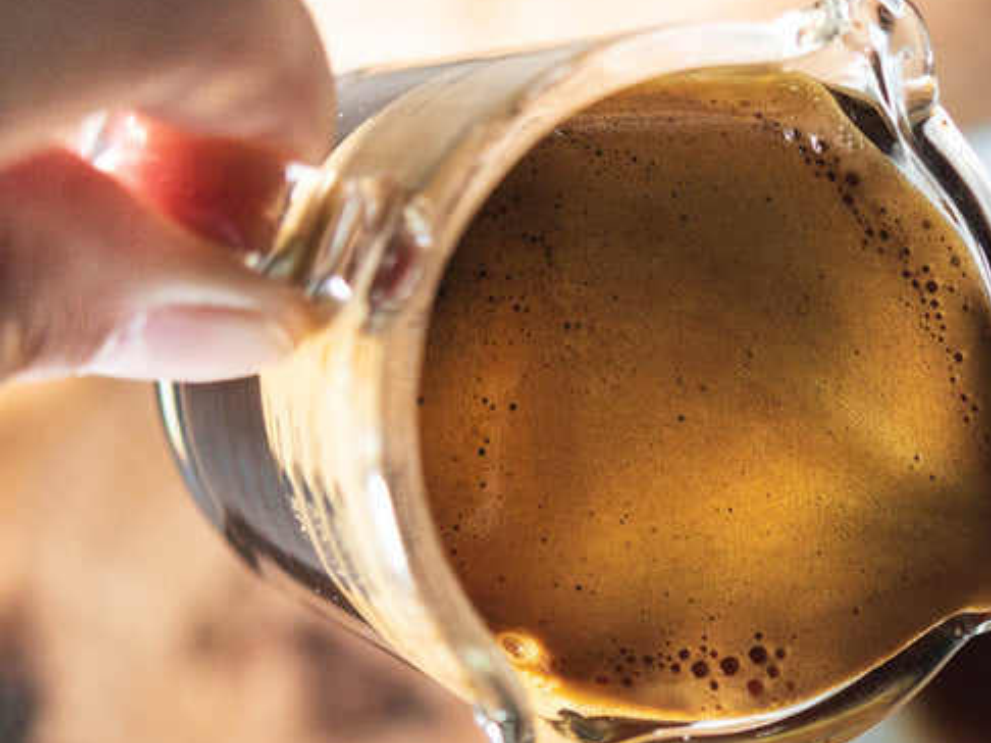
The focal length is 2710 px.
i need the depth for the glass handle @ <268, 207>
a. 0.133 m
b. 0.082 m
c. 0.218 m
c. 0.218 m
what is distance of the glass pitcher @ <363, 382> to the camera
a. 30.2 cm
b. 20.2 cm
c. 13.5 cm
b. 20.2 cm
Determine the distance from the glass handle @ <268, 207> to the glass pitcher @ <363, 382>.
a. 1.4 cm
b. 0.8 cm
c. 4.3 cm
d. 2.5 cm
d. 2.5 cm
